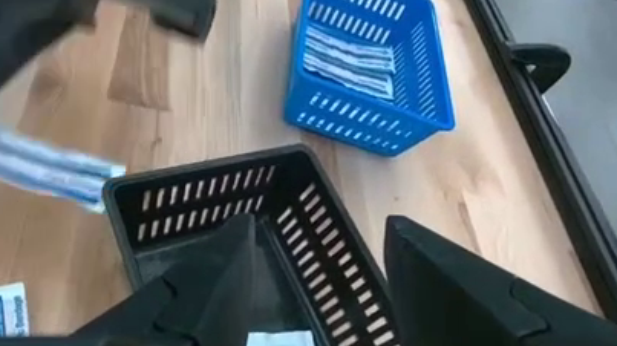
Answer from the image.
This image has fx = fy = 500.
i need the depth for the blue basket at [368, 54]
(A) 424 millimetres
(B) 204 millimetres
(C) 882 millimetres
(A) 424 millimetres
i need the depth for the point at [424, 121]
(A) 327 millimetres
(B) 74 millimetres
(C) 156 millimetres
(A) 327 millimetres
i need the depth for the point at [146, 208]
(A) 73 millimetres
(B) 231 millimetres
(C) 41 millimetres
(D) 130 millimetres
(B) 231 millimetres
i need the depth for the point at [302, 23]
(A) 330 millimetres
(B) 537 millimetres
(C) 873 millimetres
(A) 330 millimetres
i need the depth for the point at [501, 320]
(A) 132 millimetres
(B) 65 millimetres
(B) 65 millimetres
i need the depth for the point at [507, 166]
(A) 285 millimetres
(B) 429 millimetres
(B) 429 millimetres
